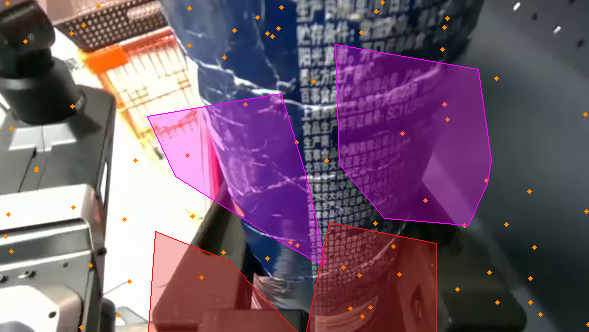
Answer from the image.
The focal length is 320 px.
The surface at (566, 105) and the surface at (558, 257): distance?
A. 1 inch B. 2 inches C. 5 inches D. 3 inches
C.
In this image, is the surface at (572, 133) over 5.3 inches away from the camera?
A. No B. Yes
B.
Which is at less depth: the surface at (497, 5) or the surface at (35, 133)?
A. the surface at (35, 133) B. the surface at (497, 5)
B.
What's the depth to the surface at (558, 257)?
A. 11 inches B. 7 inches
B.
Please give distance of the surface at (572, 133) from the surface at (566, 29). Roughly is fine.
4 inches
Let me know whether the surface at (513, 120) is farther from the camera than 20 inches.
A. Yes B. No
B.
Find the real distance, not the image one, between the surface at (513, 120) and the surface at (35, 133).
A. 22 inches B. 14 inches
A.
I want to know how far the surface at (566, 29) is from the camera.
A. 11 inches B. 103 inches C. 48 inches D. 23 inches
A.
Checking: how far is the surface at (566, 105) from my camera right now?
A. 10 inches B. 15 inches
A.
